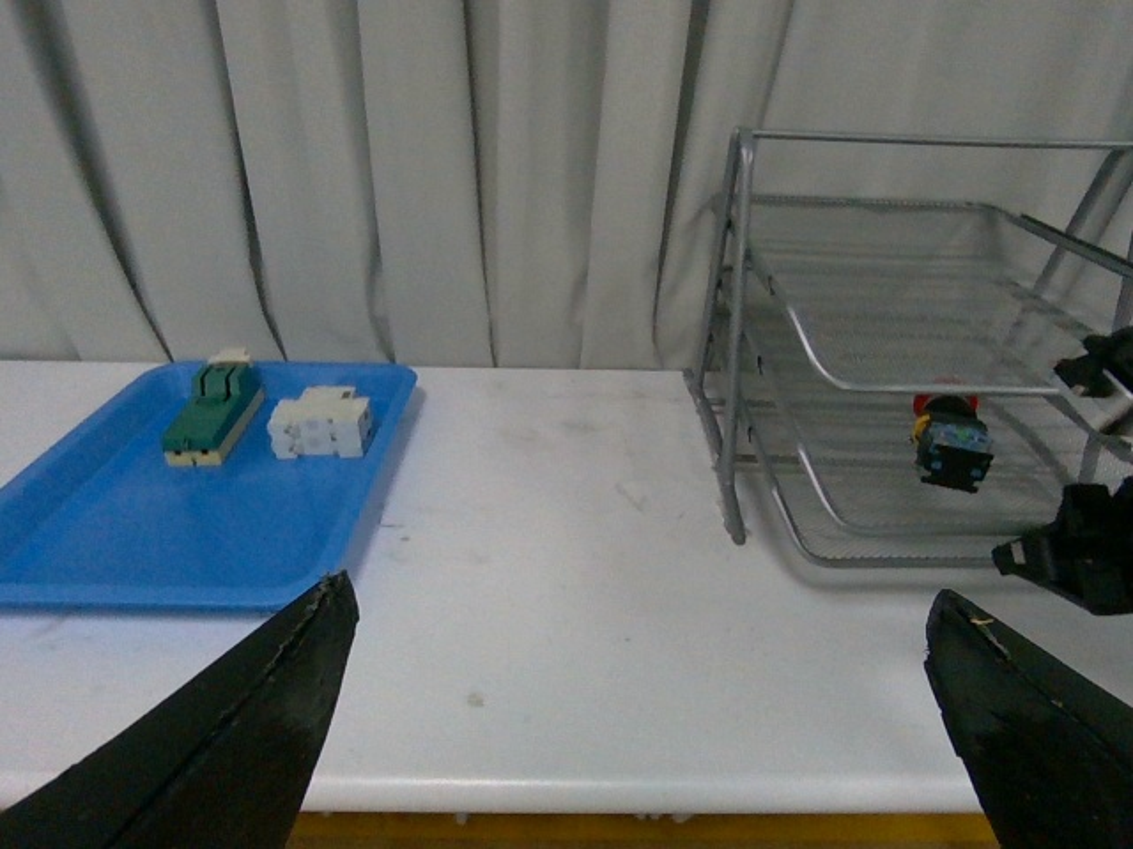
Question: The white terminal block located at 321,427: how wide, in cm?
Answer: Around 8.5 cm.

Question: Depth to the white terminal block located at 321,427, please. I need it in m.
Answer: Around 0.602 m.

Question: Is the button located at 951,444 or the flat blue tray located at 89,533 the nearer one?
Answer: The button.

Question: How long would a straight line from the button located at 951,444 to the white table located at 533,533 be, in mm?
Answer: Around 290 mm.

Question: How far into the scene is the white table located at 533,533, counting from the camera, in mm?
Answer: Around 535 mm.

